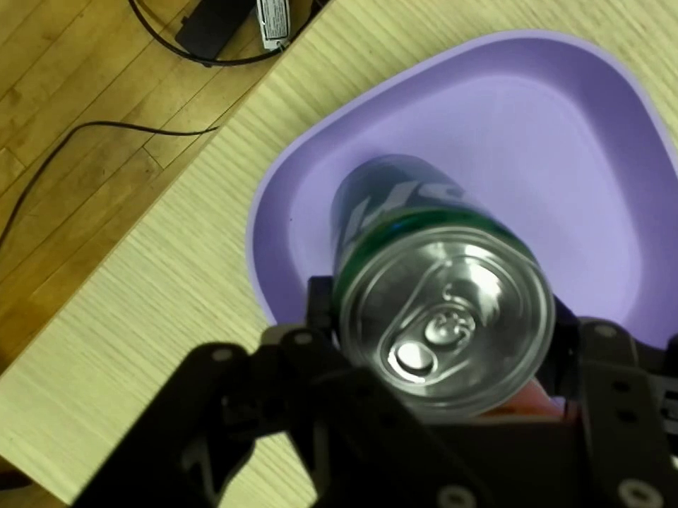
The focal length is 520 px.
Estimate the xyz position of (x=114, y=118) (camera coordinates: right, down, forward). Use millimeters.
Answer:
(-415, -249, 944)

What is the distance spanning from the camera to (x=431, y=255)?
12.7cm

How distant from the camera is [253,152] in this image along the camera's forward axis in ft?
0.805

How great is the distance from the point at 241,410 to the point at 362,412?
1.35 inches

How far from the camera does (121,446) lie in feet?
0.292

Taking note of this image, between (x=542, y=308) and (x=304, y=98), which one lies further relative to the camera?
(x=304, y=98)

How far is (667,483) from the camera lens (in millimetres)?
73

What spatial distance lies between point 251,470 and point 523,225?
7.84 inches

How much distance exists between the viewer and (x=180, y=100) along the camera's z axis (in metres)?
0.931

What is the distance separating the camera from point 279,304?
0.248 meters

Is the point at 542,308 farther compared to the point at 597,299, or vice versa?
the point at 597,299

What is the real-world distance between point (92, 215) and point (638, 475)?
3.515ft

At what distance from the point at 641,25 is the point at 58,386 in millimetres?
339

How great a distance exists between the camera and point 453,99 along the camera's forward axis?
0.235 meters

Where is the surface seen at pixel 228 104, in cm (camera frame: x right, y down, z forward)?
(-20.0, -27.2, 93.3)

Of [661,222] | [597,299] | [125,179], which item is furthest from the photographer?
[125,179]

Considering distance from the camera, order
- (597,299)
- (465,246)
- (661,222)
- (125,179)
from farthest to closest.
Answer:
1. (125,179)
2. (597,299)
3. (661,222)
4. (465,246)

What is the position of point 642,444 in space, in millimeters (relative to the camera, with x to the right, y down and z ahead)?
(47, 30, 82)

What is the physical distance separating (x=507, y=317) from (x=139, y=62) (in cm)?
94.6

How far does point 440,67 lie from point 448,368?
5.47 inches

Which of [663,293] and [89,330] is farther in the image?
[89,330]

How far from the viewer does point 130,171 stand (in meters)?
0.974

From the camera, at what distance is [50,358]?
10.91 inches
